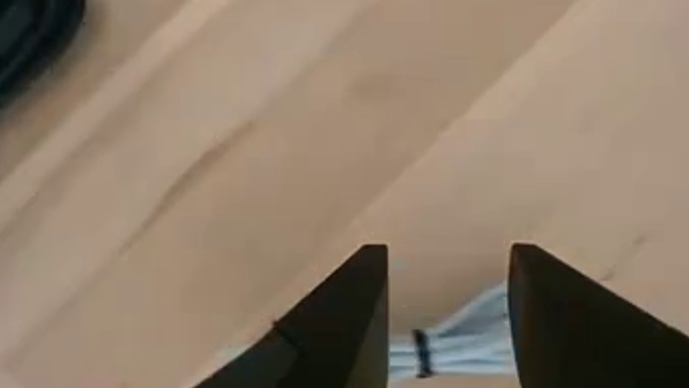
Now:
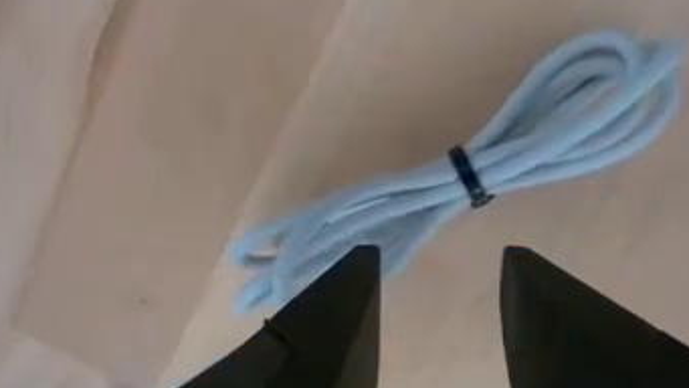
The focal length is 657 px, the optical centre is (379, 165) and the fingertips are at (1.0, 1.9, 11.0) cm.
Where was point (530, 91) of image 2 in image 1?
[476, 308]
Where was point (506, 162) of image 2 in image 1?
[450, 350]
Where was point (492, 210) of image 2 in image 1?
[433, 383]
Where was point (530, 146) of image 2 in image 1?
[470, 343]
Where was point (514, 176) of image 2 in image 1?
[453, 362]
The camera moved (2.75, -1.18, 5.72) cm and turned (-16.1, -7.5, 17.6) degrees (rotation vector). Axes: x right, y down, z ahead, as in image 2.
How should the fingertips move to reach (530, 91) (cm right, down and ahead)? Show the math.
Same point in image 1: (476, 308)
Lens distortion: small
Corrected for the turn = (476, 308) rotated by (16.1, 7.5, -17.6) degrees = (575, 75)
Parallax in x = 575 − 530 = 45 px
Pixels from centre = 575 − 379 = 196 px
Depth = (focal length × move right − pixels from centre × move ahead) ÷ parallax = (657 × 2.75 − 196 × 5.72) ÷ 45 = (1806.75 − 1121.12) ÷ 45 = 685.63 ÷ 45 = 15.2 cm
Right of the camera = (x − centre x) × depth ÷ focal length = (530 − 379) × 15.2 ÷ 657 = 3.5 cm
Down from the camera = (y − centre y) × depth ÷ focal length = (91 − 165) × 15.2 ÷ 657 = -1.7 cm
Offset = (right, down, depth) − fingertips = (3.5, -1.7, 15.2) − (1.0, 1.9, 11.0) = (2.5, -3.6, 4.2) cm
If I closed now, would that point be between the fingertips? no
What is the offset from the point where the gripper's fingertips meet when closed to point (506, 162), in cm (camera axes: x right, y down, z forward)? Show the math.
Same point in image 1: (450, 350)
Lens distortion: small
Corrected for the turn = (450, 350) rotated by (16.1, 7.5, -17.6) degrees = (559, 123)
Parallax in x = 559 − 506 = 53 px
Pixels from centre = 559 − 379 = 180 px
Depth = (focal length × move right − pixels from centre × move ahead) ÷ parallax = (657 × 2.75 − 180 × 5.72) ÷ 53 = (1806.75 − 1029.6) ÷ 53 = 777.15 ÷ 53 = 14.7 cm
Right of the camera = (x − centre x) × depth ÷ focal length = (506 − 379) × 14.7 ÷ 657 = 2.8 cm
Down from the camera = (y − centre y) × depth ÷ focal length = (162 − 165) × 14.7 ÷ 657 = -0.1 cm
Offset = (right, down, depth) − fingertips = (2.8, -0.1, 14.7) − (1.0, 1.9, 11.0) = (1.8, -2.0, 3.7) cm
If I closed now, would that point be between the fingertips? no
